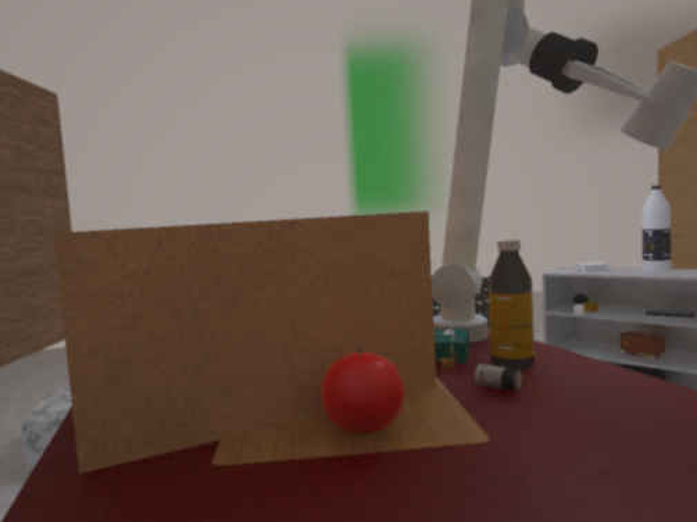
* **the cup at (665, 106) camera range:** 28 inches.
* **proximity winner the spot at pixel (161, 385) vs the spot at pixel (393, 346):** The spot at pixel (161, 385).
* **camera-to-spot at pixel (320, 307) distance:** 22 inches.
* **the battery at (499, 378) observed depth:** 24 inches.
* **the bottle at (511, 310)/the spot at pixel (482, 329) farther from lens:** The spot at pixel (482, 329).
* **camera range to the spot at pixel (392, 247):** 23 inches.
